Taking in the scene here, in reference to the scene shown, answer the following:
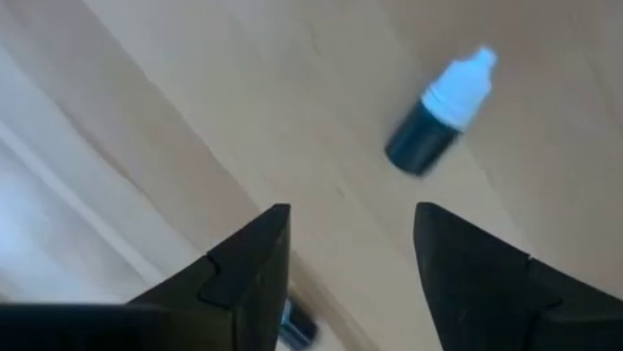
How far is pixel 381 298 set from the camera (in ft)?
0.68

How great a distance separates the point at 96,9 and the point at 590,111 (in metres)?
0.18

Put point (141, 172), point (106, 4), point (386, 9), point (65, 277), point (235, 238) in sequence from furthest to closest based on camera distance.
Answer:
point (65, 277) → point (141, 172) → point (106, 4) → point (386, 9) → point (235, 238)

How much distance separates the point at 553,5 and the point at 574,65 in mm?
21

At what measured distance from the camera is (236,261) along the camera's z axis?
0.07 m

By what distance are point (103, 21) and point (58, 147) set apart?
72 mm

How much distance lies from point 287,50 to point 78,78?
0.308 feet

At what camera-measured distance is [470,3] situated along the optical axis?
13.1 centimetres

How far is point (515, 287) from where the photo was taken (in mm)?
67

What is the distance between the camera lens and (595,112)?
0.462 ft

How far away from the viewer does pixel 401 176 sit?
0.556 feet

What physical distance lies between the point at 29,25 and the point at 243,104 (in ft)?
0.31

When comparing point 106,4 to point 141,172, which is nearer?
point 106,4

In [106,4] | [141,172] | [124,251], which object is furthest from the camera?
[124,251]

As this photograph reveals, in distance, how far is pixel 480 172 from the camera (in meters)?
0.16

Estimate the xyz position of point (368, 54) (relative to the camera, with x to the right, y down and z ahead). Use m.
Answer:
(0.020, -0.042, 0.147)

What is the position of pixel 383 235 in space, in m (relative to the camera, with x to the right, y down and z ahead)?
(0.032, 0.026, 0.187)

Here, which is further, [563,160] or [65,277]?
[65,277]

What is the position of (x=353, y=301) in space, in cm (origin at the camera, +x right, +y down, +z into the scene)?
(2.1, 6.2, 21.2)

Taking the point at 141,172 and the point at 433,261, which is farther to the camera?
the point at 141,172

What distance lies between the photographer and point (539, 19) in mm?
130

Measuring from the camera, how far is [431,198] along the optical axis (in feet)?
0.56

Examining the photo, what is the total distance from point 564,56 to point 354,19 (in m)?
0.07
